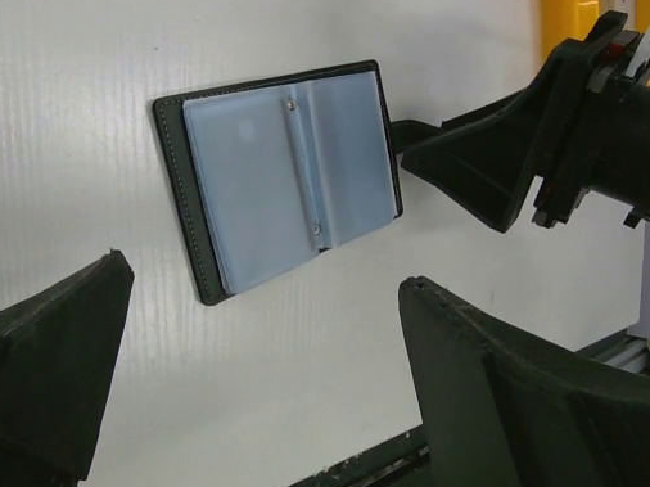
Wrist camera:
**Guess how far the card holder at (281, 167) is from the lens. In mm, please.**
Approximately 268 mm.

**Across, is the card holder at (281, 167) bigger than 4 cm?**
yes

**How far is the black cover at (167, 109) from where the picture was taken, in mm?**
231 mm or so.

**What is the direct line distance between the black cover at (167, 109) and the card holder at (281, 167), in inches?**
My estimate is 2.7 in.

